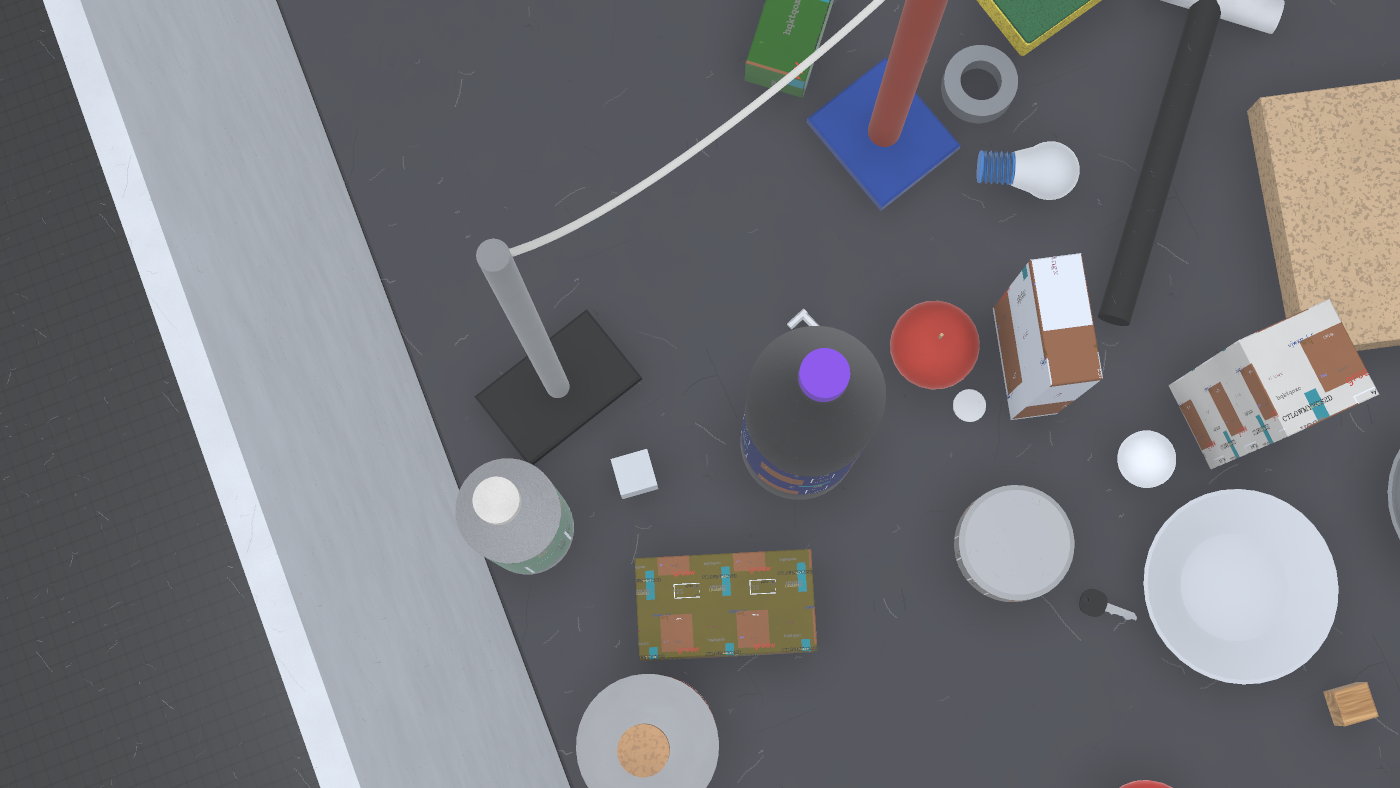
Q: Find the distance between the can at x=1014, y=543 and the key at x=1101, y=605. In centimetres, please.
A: Close to 9 cm.
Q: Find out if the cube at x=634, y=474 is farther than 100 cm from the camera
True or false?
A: True.
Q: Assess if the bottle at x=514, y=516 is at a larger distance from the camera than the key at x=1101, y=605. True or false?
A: False.
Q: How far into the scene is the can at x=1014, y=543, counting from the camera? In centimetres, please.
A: It's 134 cm away.
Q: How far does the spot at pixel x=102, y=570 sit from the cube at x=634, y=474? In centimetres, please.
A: The distance is about 108 cm.
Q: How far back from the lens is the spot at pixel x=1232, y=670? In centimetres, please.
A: Roughly 134 cm from the viewpoint.
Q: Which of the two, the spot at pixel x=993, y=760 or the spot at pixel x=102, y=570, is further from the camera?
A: The spot at pixel x=102, y=570 is the more distant one.
